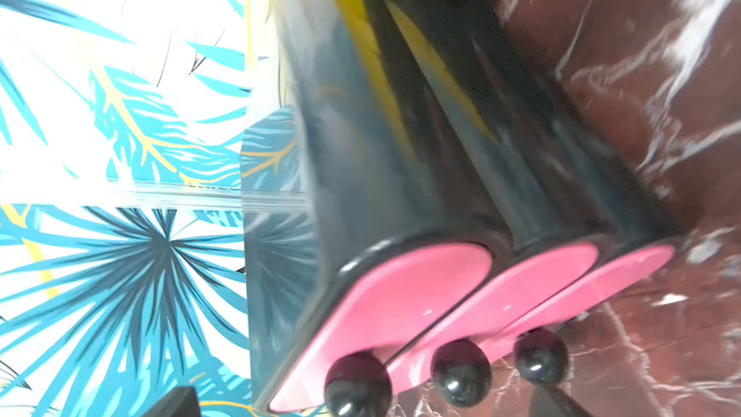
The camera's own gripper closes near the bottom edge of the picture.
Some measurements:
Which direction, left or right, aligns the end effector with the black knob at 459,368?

Right

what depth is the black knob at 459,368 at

171 mm

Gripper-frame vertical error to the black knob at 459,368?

Down: 56 mm

